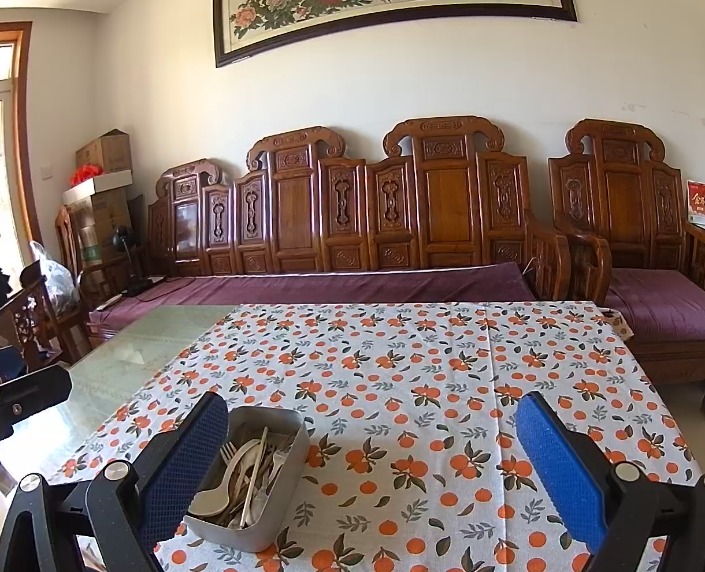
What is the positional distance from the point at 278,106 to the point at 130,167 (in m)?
1.169

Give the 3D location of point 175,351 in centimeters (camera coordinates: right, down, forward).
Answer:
(-44.1, 15.9, 79.8)

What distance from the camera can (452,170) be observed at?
1.409 metres

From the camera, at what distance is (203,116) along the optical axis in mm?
1713

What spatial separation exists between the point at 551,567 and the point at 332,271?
1.471 metres

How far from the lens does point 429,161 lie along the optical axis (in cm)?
143.4

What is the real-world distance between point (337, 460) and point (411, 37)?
5.364 feet

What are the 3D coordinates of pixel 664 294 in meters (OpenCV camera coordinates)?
(1.069, 0.019, 0.876)

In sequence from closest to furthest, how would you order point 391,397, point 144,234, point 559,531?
1. point 559,531
2. point 391,397
3. point 144,234

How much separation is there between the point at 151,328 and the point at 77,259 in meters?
1.208

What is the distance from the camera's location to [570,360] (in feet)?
1.836

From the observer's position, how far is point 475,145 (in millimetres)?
1365

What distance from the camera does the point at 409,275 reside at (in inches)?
56.25

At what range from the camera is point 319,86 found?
150.2 centimetres

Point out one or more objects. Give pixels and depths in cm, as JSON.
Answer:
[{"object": "tin", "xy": [259, 529], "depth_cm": 30.1}]

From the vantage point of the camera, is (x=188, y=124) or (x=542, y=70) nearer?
(x=542, y=70)

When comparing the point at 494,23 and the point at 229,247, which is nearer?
the point at 494,23

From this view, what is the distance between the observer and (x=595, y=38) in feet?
3.385
